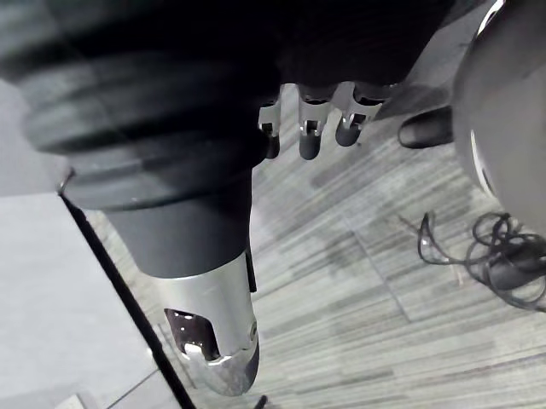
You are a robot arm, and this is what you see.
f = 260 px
(1) Using depth, how far is point 530,273 from point 496,392?
Solution: 27.8cm
(2) checking depth order, point 275,371 or point 367,175 nearer the camera?
Solution: Point 367,175
(3) Measured from the camera, is point 469,285 farther than point 514,137?
Solution: Yes
(4) i need the depth for point 496,392
Solution: 52.5cm
